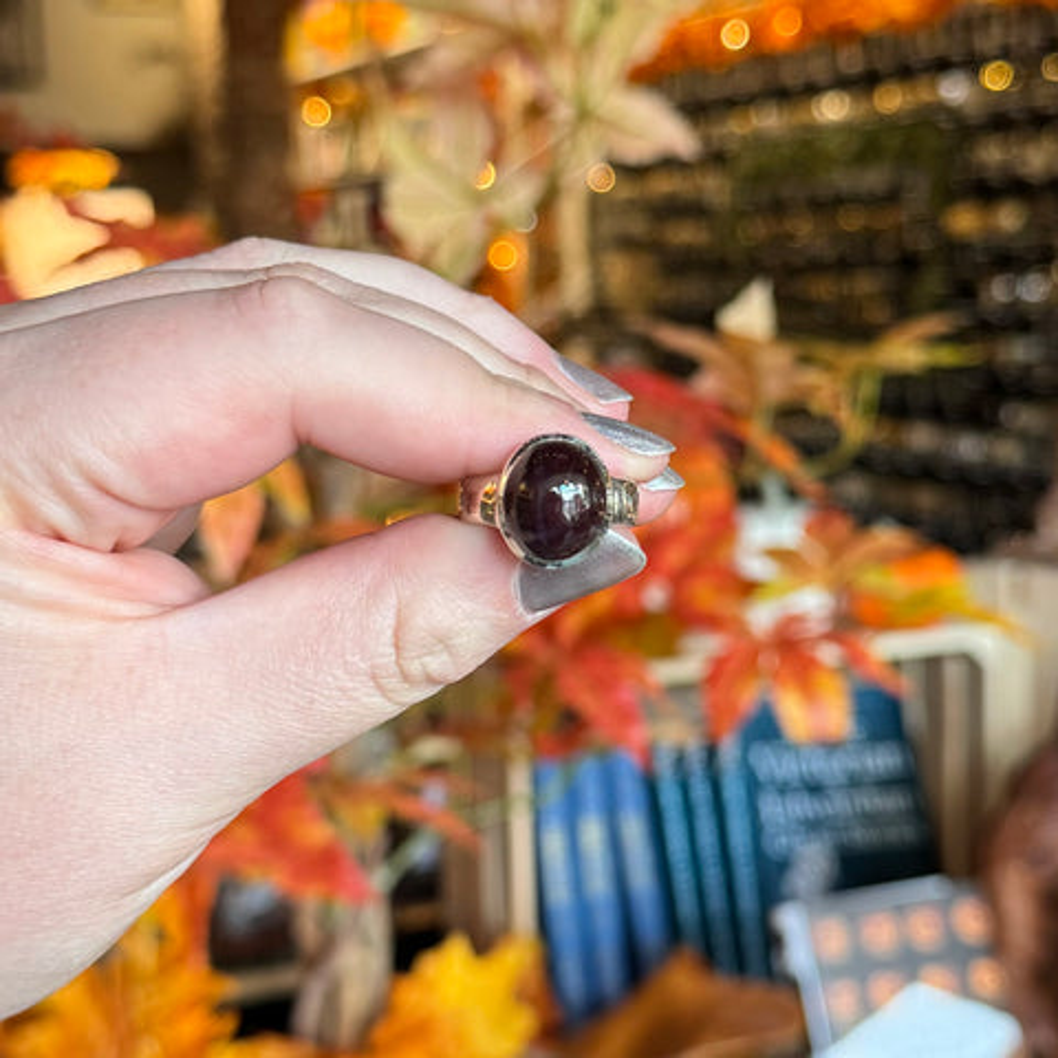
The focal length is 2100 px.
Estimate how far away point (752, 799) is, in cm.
155.0
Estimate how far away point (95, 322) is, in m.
0.704
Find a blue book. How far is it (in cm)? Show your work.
Position in the image: (818, 814)
Edges: (735, 902), (902, 717)
Apparent size = √((902 − 735)² + (902 − 717)²) = 249 px
Physical size ≈ 18.6 cm
Depth = focal length × physical size ÷ apparent size = 2100 × 18.6 ÷ 249 = 156.9 cm
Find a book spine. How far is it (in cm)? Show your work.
Position in the image: (560, 891)
Edges: (547, 761), (574, 1023)
Apparent size = √((574 − 547)² + (1023 − 761)²) = 263 px
Physical size ≈ 18.7 cm
Depth = focal length × physical size ÷ apparent size = 2100 × 18.7 ÷ 263 = 149.3 cm
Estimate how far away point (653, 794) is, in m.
1.530
